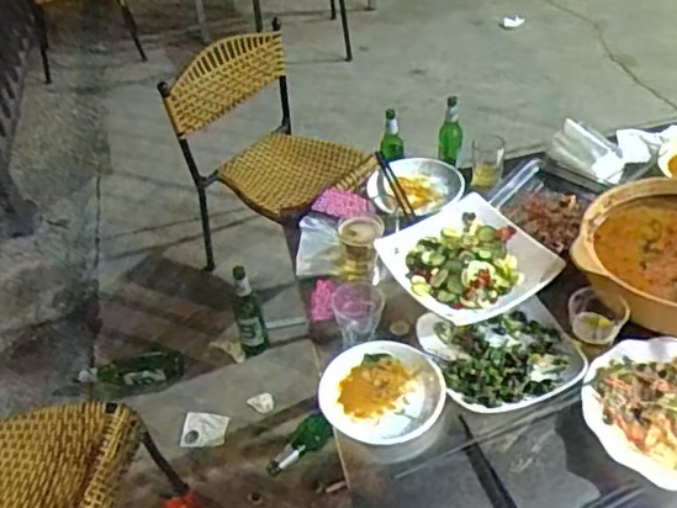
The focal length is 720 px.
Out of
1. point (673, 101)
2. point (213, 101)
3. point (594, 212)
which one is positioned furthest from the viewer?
point (673, 101)

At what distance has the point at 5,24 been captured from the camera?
2.457 meters

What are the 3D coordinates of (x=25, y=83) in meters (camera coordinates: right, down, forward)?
(-1.109, -0.605, 2.518)

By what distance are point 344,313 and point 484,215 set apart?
10.77 inches

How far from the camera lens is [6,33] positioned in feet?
8.055

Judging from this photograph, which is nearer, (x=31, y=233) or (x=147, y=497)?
(x=147, y=497)

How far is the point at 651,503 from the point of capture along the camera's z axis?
32.34 inches

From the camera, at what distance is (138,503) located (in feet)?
4.785

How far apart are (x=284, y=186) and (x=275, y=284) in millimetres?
292

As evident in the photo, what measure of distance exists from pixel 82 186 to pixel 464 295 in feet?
5.278

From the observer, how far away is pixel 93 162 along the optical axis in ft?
7.918

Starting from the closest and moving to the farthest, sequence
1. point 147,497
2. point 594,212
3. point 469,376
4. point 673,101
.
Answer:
1. point 469,376
2. point 594,212
3. point 147,497
4. point 673,101

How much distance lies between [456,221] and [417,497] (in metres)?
0.442

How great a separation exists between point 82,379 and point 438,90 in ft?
5.191

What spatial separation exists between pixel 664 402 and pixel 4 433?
1.057m

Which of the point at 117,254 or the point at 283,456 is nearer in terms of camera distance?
the point at 283,456

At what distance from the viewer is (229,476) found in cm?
151.2

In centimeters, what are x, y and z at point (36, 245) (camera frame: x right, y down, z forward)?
(-85.1, -2.3, 200.3)

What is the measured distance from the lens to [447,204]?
1.168 meters

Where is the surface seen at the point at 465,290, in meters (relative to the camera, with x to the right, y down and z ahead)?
(0.178, 0.051, 1.019)

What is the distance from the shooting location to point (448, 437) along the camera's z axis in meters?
0.908

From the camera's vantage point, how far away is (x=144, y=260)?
1992 millimetres

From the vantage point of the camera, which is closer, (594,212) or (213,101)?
(594,212)
